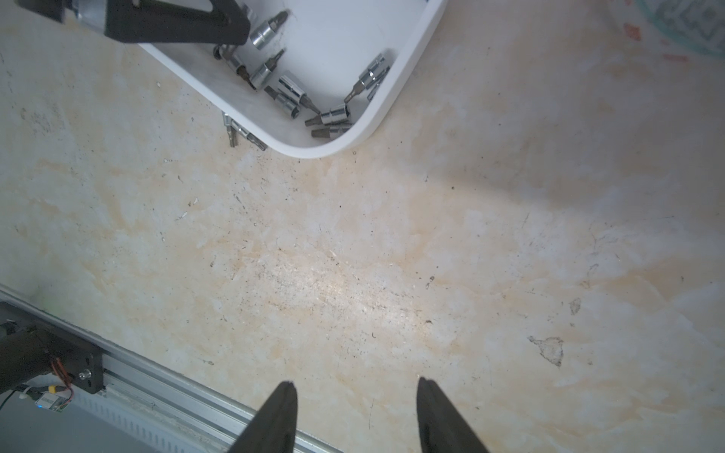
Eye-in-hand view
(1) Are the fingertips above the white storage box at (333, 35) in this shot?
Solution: No
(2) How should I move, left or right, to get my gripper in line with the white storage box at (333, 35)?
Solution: Left
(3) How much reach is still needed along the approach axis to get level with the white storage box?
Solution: About 175 mm
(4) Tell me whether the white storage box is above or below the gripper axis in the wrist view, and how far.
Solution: Up: 131 mm
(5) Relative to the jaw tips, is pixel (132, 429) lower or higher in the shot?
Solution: Lower
